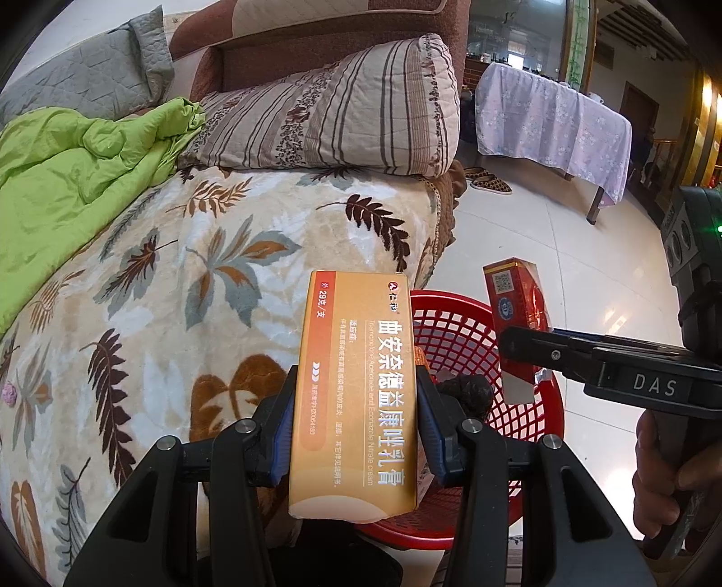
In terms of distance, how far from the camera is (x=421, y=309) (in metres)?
0.249

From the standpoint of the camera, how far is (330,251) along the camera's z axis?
294 millimetres

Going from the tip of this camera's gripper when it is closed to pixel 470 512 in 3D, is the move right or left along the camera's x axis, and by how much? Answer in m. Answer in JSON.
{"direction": "right", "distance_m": 0.025}

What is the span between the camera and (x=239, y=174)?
1.474ft

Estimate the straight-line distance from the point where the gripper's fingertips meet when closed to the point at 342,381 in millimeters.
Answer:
33

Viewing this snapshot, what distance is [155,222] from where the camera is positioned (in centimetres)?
35.5

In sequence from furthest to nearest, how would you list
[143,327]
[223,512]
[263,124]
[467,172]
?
1. [467,172]
2. [263,124]
3. [143,327]
4. [223,512]

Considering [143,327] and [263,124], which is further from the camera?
[263,124]

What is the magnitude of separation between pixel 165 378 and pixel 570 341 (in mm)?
277

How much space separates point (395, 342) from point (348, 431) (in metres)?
0.040

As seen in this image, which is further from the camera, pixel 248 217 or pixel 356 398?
pixel 248 217

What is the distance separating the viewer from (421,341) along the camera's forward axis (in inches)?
10.95

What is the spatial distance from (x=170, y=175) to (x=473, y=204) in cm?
124.3

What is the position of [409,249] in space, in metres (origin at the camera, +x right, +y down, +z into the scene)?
(0.065, -0.066, 0.353)

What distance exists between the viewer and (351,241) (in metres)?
0.306

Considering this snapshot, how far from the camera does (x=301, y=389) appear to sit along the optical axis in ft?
0.312

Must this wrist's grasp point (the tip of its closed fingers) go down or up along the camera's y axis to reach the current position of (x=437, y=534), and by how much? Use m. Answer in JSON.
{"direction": "down", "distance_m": 0.109}

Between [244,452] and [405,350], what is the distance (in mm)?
70

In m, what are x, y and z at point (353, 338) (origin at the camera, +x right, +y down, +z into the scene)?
(-0.003, 0.015, 0.108)

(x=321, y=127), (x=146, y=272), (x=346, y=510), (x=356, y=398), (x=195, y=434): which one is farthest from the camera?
(x=321, y=127)

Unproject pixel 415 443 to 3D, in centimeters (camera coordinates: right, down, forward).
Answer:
(2.0, 5.1, 8.8)

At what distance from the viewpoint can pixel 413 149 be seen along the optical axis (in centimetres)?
35.5

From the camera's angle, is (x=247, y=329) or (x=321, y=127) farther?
(x=321, y=127)

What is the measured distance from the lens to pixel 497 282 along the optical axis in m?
0.147

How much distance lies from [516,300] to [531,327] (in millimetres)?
18

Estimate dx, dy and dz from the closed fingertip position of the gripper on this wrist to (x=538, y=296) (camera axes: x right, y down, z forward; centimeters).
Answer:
(10.7, -3.7, 1.0)

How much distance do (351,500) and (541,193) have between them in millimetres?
1937
